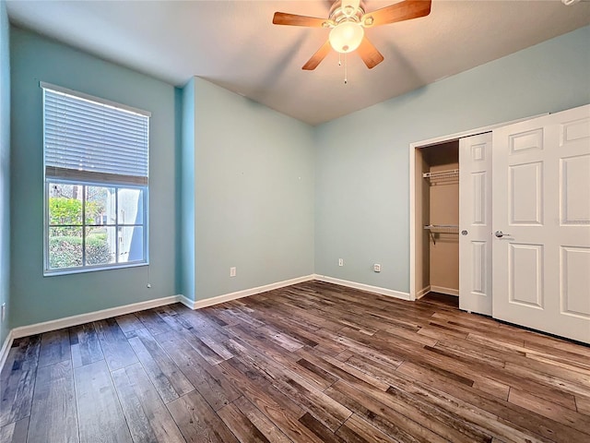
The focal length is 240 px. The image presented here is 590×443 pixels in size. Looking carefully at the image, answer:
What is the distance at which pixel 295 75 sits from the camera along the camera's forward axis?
301 cm

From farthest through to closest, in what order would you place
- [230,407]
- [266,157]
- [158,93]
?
[266,157], [158,93], [230,407]

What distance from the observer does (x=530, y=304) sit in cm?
246

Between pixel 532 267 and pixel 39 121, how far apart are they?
5152mm

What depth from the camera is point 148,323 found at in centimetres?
265

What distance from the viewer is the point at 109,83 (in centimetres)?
280

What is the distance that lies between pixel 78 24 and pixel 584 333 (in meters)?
5.37

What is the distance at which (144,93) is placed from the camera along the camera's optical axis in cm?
306

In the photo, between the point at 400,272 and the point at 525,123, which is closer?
the point at 525,123

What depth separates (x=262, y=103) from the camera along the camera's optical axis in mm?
3807

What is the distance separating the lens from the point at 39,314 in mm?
2406

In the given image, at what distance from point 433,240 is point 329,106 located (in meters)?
2.72

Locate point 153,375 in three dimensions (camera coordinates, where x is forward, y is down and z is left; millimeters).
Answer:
(1763, 1118, 1030)

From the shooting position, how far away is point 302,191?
14.8ft

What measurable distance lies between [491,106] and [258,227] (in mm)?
3326

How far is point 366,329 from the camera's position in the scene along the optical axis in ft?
8.14

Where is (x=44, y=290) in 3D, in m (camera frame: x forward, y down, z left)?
(2.44, 0.69, 2.52)

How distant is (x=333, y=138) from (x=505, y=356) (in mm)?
3683

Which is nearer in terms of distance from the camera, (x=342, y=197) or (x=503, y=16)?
(x=503, y=16)

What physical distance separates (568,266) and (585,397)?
4.03ft

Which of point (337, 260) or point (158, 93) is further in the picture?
point (337, 260)

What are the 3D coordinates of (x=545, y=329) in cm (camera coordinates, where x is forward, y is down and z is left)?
(236, 105, -244)

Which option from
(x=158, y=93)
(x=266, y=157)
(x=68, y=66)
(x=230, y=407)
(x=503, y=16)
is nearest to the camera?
(x=230, y=407)
